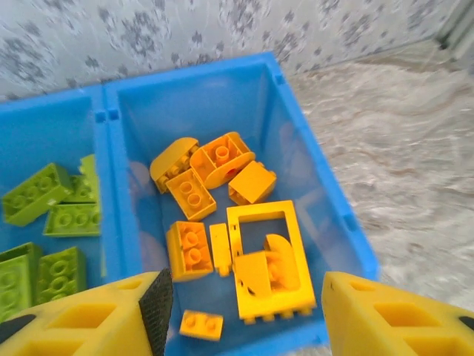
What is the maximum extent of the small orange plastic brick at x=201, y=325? That's around 0.031 m.
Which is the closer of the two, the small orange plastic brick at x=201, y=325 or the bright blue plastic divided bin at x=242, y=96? It's the small orange plastic brick.
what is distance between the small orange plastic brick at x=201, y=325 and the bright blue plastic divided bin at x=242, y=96 Straight line: 0.208 m.
